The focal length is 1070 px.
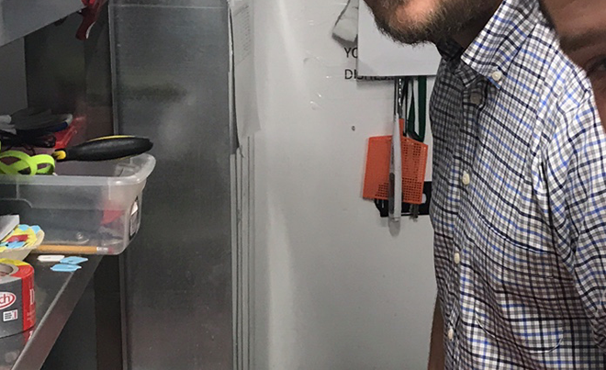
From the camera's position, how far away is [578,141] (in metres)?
1.10

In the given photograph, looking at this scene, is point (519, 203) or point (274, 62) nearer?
point (519, 203)

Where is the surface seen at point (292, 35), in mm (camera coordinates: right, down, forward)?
(-22, -346, 2518)

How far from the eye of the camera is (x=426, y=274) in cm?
264

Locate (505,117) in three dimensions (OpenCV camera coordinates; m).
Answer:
(0.24, -0.08, 1.26)

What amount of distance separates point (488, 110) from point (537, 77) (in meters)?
0.10

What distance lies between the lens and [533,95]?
4.02 feet

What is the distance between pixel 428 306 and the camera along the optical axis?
8.72ft

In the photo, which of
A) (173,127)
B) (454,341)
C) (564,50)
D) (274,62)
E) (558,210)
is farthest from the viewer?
(274,62)

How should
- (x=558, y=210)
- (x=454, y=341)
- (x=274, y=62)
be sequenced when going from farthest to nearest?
(x=274, y=62) > (x=454, y=341) > (x=558, y=210)

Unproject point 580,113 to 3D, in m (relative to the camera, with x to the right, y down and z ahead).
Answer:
(0.29, -0.08, 1.12)

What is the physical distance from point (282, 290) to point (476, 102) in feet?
4.56

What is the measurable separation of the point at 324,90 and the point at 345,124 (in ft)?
0.31

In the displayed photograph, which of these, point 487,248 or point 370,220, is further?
point 370,220

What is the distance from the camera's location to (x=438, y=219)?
148 centimetres

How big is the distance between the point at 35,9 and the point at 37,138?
1.91ft

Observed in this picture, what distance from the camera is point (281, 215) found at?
2622 millimetres

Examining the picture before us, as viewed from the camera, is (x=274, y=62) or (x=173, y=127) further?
(x=274, y=62)

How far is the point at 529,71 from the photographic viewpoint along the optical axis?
1247mm

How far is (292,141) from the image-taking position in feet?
8.47

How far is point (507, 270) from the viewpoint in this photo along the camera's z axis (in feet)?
3.96

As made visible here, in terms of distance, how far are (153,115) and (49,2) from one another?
29.9 inches

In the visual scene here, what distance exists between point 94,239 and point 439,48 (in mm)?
582
